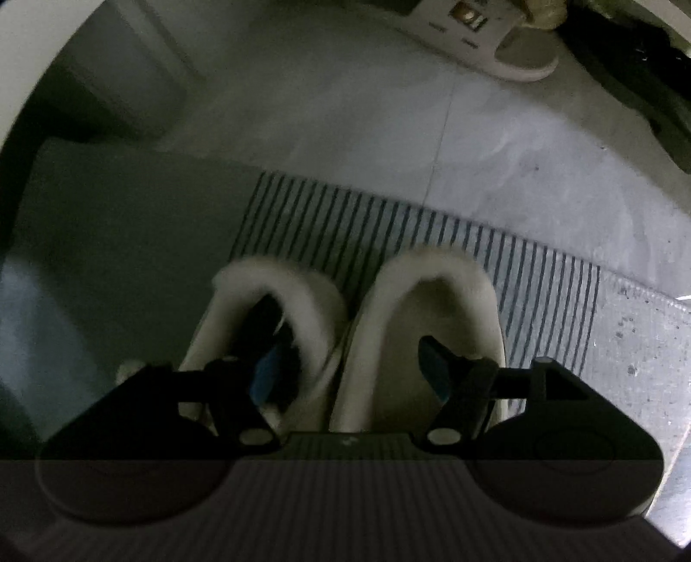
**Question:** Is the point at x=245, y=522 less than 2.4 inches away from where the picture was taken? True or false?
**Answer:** True.

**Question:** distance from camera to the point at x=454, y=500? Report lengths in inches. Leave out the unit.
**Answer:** 1.7

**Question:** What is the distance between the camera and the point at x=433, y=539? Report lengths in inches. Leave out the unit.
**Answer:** 1.4

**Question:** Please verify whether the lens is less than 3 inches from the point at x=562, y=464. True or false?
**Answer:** True.

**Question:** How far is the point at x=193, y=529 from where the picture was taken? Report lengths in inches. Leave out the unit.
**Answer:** 1.4

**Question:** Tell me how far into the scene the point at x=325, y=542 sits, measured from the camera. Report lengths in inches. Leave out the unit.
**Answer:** 1.4

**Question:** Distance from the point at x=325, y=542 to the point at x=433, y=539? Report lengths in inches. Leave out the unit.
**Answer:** 0.6

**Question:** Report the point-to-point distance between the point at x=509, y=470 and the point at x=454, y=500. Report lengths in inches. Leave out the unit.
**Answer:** 0.5

